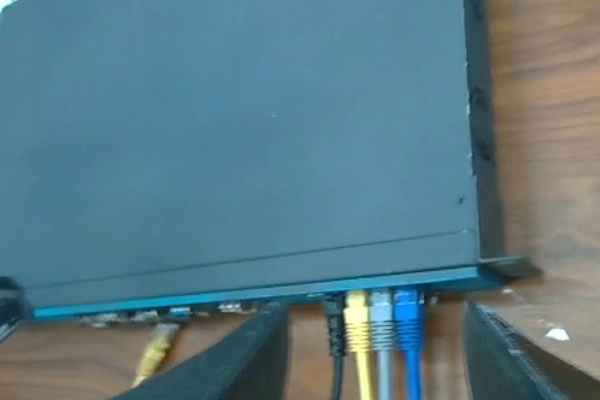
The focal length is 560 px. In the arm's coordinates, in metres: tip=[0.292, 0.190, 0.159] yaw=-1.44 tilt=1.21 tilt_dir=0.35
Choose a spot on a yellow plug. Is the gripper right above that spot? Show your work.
Yellow plug: pixel (159, 345)
Where the gripper would land: (522, 355)
Error right in the image: about -0.239 m
Error up in the image: about 0.015 m
Image right, in the arm's axes = (cos(yaw), sin(yaw)) = (cos(-1.44), sin(-1.44)) = (0.130, -0.991)
Image up, in the arm's axes = (-sin(yaw), cos(yaw)) = (0.991, 0.130)
Move = error right * image right + error up * image up = -0.239 * (0.130, -0.991) + 0.015 * (0.991, 0.130) = (-0.016, 0.239) m
Target = tip + move = (0.292, 0.190) + (-0.016, 0.239) = (0.276, 0.429) m
Length of the move = sqrt((-0.016)^2 + 0.239^2) = 0.240 m
Lined up (within 0.02 m)? 0.240 >= 0.02, so no
